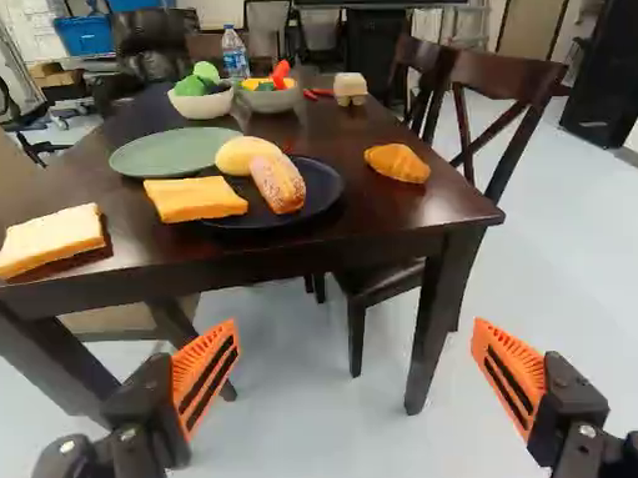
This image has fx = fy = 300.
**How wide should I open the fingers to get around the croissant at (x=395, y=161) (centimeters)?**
6 cm

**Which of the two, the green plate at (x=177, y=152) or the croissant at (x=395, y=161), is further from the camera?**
the green plate

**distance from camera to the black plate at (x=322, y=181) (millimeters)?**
515 mm

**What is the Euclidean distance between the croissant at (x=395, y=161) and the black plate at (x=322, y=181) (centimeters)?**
13 cm

